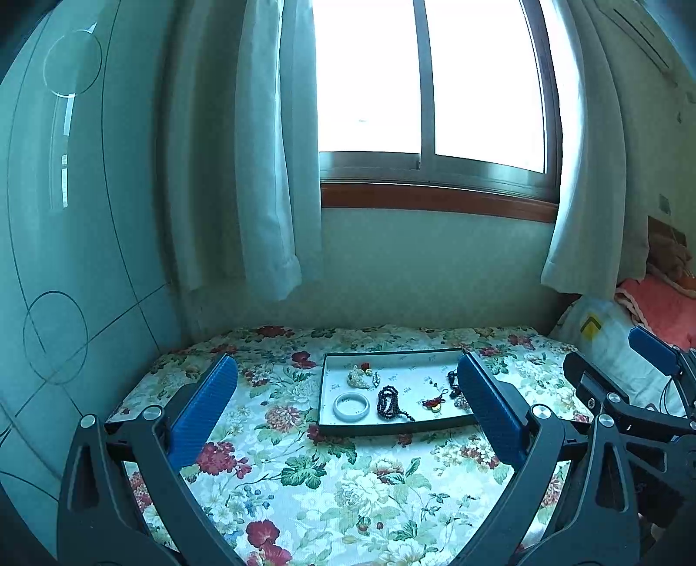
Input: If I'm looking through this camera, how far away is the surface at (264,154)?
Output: Approx. 50.2 cm.
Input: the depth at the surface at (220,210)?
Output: Approx. 66.3 cm.
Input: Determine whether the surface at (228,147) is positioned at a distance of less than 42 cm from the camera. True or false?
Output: False.
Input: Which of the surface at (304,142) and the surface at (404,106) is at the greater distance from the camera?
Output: The surface at (404,106).
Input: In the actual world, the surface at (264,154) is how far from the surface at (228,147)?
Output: Approx. 17.3 cm.
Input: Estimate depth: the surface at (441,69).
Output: Approx. 66.6 cm.
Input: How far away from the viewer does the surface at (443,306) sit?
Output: Approx. 82.4 cm.
